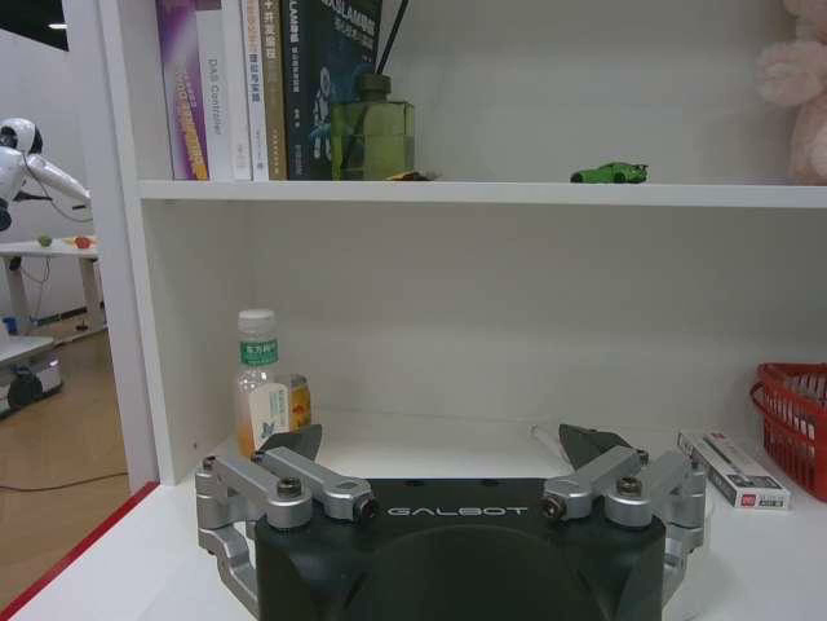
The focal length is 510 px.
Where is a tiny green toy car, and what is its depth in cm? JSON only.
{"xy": [610, 174], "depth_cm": 54.3}
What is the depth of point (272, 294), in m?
0.773
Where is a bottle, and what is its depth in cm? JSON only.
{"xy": [371, 130], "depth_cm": 57.1}
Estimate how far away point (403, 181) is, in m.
0.471
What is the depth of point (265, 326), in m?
0.561
